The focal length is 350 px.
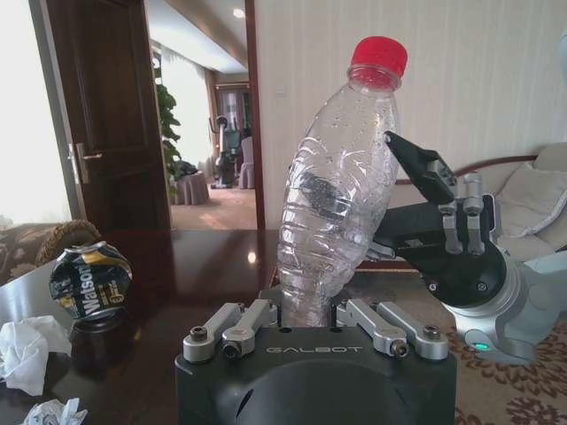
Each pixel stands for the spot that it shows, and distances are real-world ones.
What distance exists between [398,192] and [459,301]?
2148 millimetres

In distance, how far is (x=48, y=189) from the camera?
201.4cm

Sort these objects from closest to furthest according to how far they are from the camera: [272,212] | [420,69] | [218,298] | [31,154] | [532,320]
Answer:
[532,320] → [218,298] → [31,154] → [420,69] → [272,212]

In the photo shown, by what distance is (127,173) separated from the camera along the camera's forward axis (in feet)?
7.567

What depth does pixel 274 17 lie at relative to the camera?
7.532ft

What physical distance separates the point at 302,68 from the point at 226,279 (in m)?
2.106

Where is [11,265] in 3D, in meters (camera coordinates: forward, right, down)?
(1.106, -0.878, 0.160)

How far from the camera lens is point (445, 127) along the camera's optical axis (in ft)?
7.613

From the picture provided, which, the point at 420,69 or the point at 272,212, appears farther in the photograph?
the point at 272,212

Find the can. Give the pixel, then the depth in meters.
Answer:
(89, 282), 0.461 meters

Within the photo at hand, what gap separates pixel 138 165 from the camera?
2.422 m

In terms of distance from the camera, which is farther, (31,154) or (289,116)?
(289,116)

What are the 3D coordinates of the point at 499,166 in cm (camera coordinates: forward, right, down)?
(228.1, 141.0, -32.6)

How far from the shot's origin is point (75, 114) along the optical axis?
75.11 inches

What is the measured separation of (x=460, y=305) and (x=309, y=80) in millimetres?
2296

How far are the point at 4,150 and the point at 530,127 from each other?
3214 millimetres

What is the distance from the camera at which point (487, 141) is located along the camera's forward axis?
2.300 m

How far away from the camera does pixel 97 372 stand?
0.365 meters
